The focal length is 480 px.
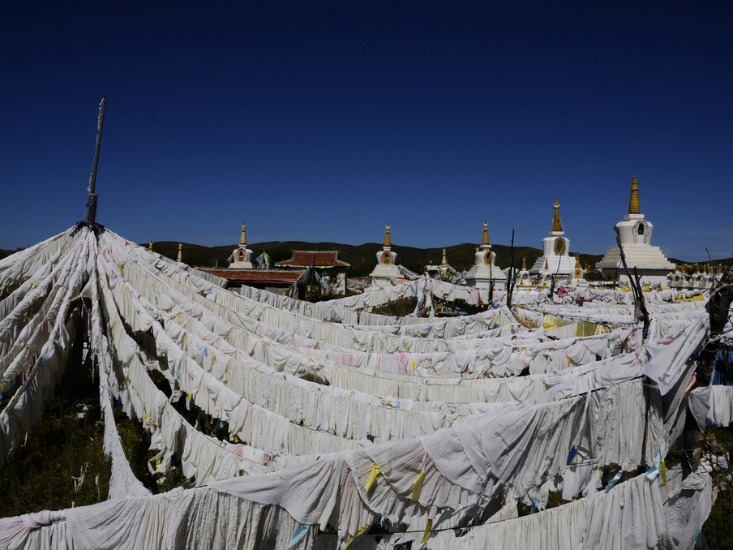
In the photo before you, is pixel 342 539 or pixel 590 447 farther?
pixel 590 447

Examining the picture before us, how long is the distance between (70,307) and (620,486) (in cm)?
867

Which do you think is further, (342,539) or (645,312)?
(645,312)

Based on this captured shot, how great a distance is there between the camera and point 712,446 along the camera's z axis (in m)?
6.61

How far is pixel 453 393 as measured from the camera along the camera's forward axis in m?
7.68

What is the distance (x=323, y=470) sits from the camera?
3691 millimetres

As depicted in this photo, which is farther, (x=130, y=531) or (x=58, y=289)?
(x=58, y=289)

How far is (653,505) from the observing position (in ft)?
15.5

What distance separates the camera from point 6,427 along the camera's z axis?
5.95 meters

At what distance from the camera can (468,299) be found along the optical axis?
2470 centimetres

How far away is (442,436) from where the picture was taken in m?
3.97

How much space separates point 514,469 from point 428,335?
1121 centimetres

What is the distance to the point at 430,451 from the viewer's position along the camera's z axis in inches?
154

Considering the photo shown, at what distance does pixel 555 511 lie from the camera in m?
4.46

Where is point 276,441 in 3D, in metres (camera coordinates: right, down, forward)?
(-1.12, 2.09, 5.96)

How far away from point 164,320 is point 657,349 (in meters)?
6.91

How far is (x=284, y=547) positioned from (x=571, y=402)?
2.83m

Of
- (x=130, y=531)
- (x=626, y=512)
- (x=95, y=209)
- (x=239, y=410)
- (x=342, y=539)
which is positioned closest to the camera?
(x=130, y=531)

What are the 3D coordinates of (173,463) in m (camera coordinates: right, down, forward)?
(-2.59, 2.54, 6.39)

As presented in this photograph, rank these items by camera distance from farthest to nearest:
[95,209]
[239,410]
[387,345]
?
[387,345] → [95,209] → [239,410]

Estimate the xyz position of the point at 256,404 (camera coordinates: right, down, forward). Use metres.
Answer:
(-1.54, 1.82, 6.68)

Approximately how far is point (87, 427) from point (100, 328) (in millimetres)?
2048

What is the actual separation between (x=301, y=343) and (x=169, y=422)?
3.67 meters
